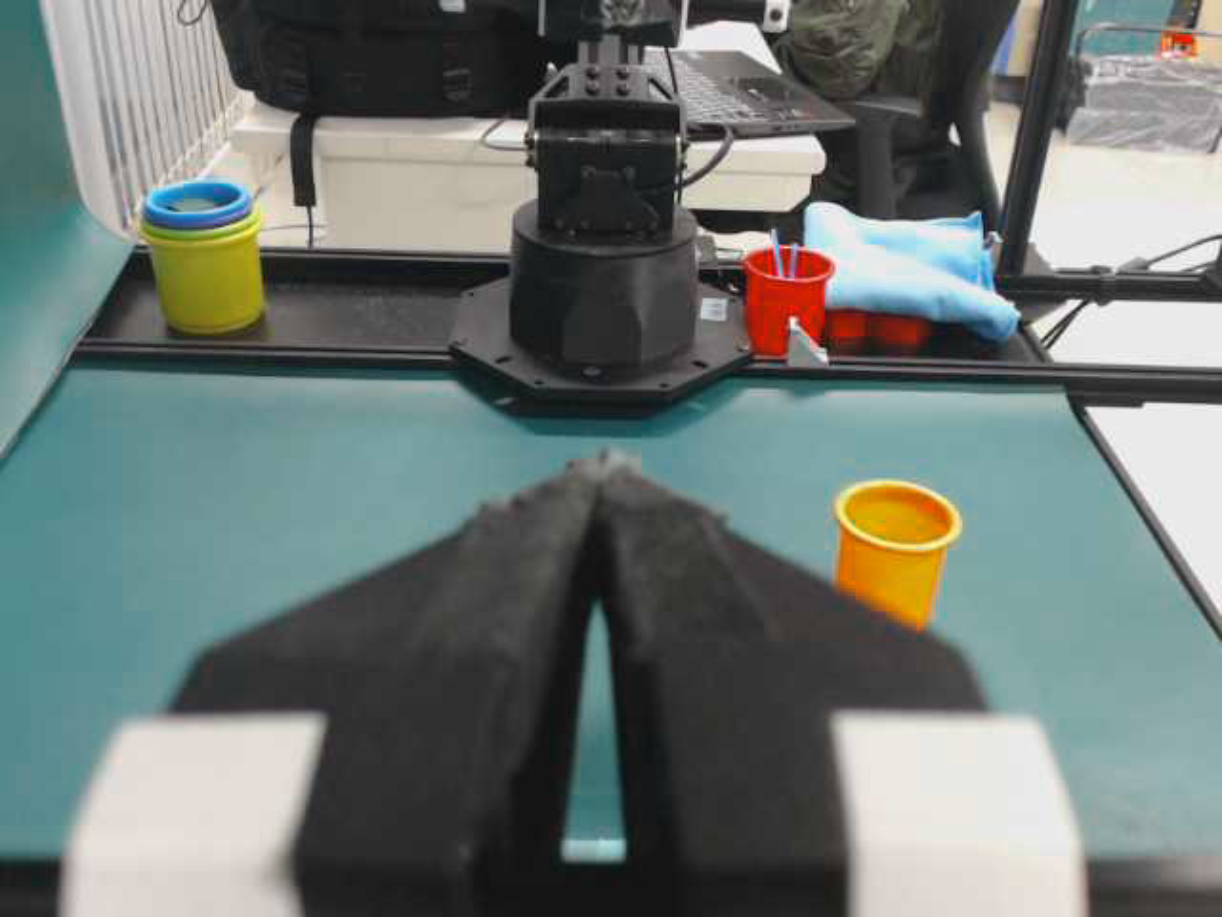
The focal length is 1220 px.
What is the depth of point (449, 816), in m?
0.08
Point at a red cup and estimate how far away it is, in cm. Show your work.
Pixel: (787, 298)
Edge pixels: (745, 302), (825, 302)
Size in the image = 825 - 745 = 80 px
True size: about 5.5 cm
Distance = focal length * true size / size in the image = 1220 * 5.5 / 80 = 83.9 cm
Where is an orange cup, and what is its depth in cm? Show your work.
Pixel: (896, 547)
Edge pixels: (837, 528), (943, 565)
Size in the image = sqrt((943 - 837)^2 + (565 - 528)^2) = 112 px
True size: about 5.2 cm
Distance = focal length * true size / size in the image = 1220 * 5.2 / 112 = 56.6 cm
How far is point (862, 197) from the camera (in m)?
1.98
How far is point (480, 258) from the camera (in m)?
0.96
